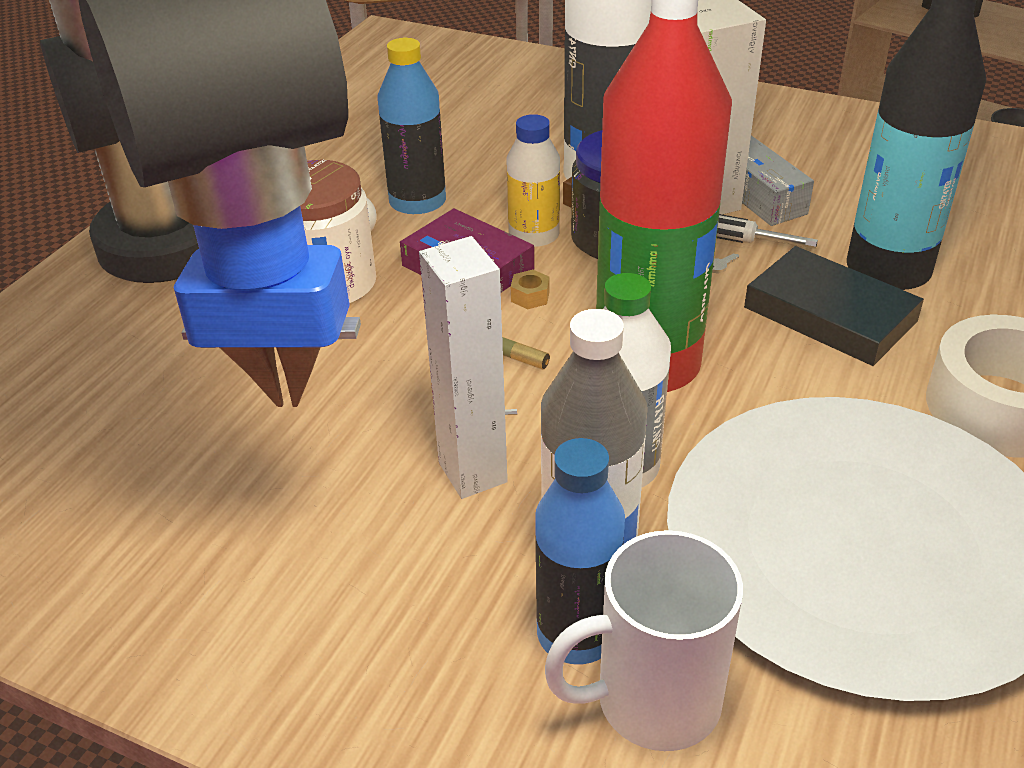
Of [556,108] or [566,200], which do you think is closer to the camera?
[566,200]

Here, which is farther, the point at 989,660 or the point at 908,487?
the point at 908,487

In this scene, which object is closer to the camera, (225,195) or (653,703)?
(225,195)

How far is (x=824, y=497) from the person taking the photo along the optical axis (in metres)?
0.786

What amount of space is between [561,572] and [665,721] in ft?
0.333

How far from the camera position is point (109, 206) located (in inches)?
41.15

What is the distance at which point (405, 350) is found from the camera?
92.8cm

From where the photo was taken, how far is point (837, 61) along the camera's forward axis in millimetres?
2899

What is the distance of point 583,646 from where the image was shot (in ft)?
2.222

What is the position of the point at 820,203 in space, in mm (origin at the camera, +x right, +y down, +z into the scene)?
(304, -178, 1085)

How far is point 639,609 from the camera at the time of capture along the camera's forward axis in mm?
667

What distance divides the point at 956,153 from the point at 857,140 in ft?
0.968

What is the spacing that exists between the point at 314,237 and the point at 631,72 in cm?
31.7

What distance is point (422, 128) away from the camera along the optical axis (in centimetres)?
103.0

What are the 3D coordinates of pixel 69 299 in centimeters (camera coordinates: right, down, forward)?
(-39.9, -7.6, 99.3)

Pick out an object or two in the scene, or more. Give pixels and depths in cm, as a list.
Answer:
- plate (865,545): 75.1 cm
- box (834,304): 92.0 cm

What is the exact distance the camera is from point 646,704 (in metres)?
0.616

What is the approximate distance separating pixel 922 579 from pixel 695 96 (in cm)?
35.2
